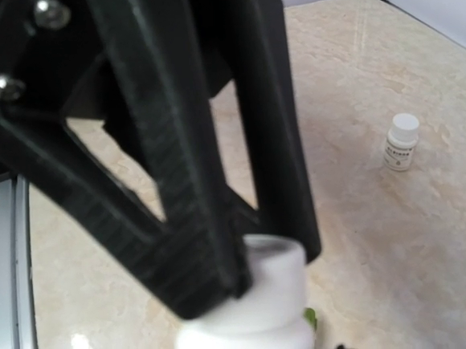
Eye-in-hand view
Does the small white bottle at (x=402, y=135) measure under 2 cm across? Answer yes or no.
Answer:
No
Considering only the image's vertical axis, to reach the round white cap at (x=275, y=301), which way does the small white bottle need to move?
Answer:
Down
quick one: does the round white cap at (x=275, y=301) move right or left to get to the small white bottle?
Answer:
Right
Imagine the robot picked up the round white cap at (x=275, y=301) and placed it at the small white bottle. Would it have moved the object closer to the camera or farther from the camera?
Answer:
Farther
